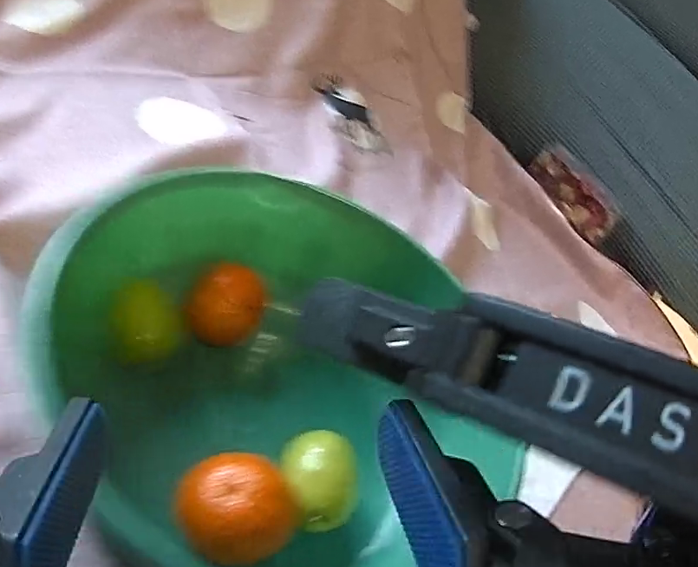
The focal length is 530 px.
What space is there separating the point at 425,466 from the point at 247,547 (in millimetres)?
113

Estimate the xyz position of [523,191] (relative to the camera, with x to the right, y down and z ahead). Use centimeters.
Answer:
(21.7, -11.1, 62.5)

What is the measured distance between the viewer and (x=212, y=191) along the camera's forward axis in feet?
0.816

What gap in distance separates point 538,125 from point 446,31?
6.56 inches

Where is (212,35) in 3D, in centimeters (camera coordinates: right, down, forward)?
(-12.7, -24.5, 47.0)

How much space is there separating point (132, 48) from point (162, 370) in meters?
0.329

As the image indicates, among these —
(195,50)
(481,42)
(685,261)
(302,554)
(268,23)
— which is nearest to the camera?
(302,554)

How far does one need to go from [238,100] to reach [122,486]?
0.367m

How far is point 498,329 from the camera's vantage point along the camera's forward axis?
81mm

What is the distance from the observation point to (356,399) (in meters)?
0.280

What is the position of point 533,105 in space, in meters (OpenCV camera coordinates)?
(0.254, -0.232, 0.655)

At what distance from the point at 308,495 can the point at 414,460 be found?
0.125 meters

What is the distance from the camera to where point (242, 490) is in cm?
18.2

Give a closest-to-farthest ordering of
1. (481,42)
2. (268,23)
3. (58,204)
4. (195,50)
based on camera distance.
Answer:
(58,204), (195,50), (268,23), (481,42)

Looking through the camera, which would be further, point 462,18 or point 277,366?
point 462,18

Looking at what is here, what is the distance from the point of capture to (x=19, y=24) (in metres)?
0.350

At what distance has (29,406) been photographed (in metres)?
0.168

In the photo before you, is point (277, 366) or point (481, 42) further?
point (481, 42)

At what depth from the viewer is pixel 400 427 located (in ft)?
0.356

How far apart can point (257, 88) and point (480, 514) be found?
1.543 ft

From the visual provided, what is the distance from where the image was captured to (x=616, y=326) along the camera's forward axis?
0.572 metres

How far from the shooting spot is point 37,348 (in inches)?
5.55

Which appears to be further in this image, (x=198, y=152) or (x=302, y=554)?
(x=198, y=152)
